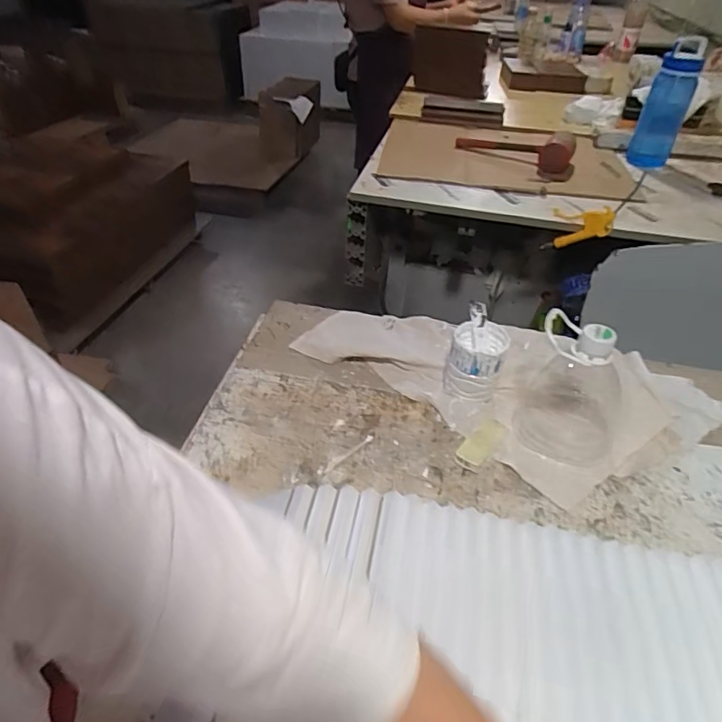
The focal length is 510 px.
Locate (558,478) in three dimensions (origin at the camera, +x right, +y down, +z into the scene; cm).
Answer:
(21.4, 12.8, 55.6)

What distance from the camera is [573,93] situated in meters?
2.071

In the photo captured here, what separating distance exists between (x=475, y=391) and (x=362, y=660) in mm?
418

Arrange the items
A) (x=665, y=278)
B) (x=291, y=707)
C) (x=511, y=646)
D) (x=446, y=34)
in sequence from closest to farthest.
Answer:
1. (x=291, y=707)
2. (x=511, y=646)
3. (x=665, y=278)
4. (x=446, y=34)

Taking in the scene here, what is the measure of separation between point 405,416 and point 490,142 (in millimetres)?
1221

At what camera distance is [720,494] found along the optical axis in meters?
0.548

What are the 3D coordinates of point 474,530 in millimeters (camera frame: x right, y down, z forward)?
(96, 144, 436)

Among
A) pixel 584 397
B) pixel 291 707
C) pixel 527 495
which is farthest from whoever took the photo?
pixel 584 397

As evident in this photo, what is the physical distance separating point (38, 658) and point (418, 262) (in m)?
1.628

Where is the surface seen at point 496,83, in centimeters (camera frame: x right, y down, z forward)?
(61.4, -125.6, 231.7)

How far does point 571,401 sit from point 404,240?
1232 millimetres

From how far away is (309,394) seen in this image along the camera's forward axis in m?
0.641

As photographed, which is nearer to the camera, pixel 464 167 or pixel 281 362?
pixel 281 362

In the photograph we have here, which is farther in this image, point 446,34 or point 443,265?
point 446,34

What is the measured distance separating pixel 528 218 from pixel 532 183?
0.716ft

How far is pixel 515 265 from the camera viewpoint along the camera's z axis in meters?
1.599

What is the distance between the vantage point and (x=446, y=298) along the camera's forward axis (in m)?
1.736

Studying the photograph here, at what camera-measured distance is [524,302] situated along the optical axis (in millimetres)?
1641

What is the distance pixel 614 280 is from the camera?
1147 mm

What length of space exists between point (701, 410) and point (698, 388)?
41 mm

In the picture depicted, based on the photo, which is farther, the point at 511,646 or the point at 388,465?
the point at 388,465

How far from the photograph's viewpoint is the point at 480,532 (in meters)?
0.435

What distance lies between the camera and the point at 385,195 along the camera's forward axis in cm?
125.4
